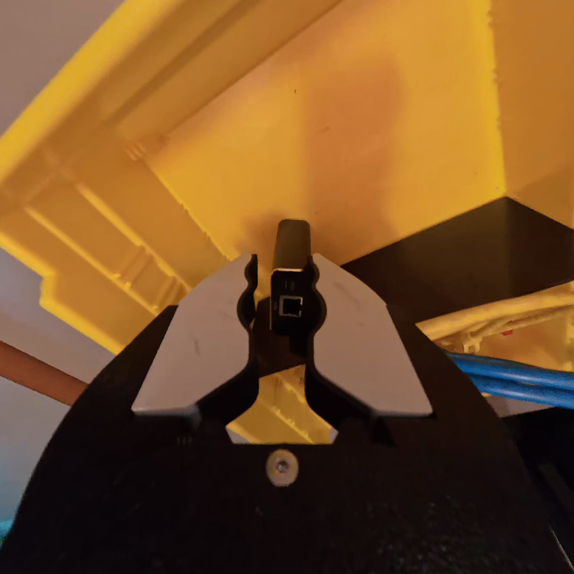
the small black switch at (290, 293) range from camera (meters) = 0.135
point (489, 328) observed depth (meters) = 0.164
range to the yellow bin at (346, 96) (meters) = 0.141
